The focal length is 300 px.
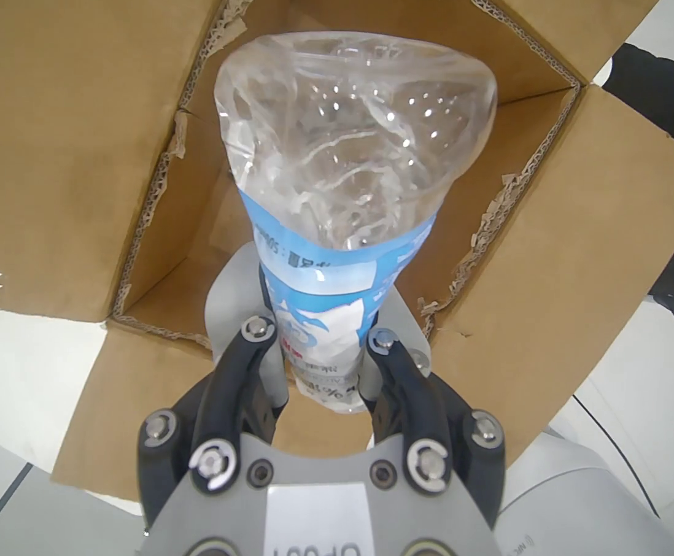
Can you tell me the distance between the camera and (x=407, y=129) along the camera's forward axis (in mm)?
77

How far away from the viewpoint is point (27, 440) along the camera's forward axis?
1.283 feet

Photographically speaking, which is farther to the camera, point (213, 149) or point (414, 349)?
point (213, 149)

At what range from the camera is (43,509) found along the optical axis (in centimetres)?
58.6

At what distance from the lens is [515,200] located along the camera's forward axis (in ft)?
0.719

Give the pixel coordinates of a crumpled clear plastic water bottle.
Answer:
[348, 151]

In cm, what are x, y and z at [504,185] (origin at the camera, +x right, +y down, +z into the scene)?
(12.9, -7.1, 22.3)

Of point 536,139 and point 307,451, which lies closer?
point 536,139

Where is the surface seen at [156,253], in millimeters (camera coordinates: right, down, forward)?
(-142, -19, 224)

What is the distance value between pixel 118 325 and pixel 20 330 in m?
0.283

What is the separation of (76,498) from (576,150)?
3.651 feet

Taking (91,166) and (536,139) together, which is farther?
(536,139)

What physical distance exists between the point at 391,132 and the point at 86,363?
0.480 m

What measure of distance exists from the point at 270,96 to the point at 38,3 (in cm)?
14.9

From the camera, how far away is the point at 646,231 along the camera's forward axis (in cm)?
20.5

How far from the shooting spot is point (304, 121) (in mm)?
75

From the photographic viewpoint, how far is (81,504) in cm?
64.7

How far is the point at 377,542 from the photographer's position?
0.053m
